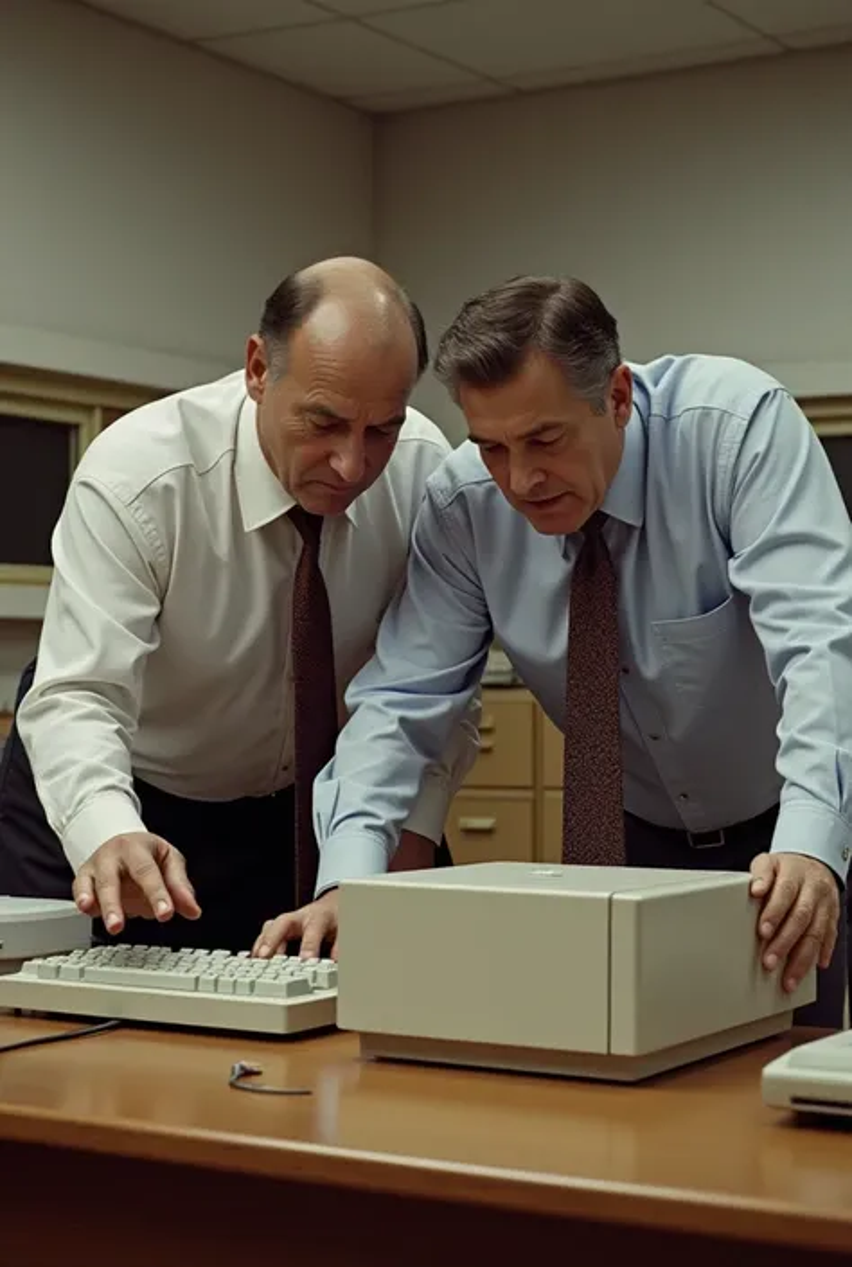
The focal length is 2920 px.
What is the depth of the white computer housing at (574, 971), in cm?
217.8
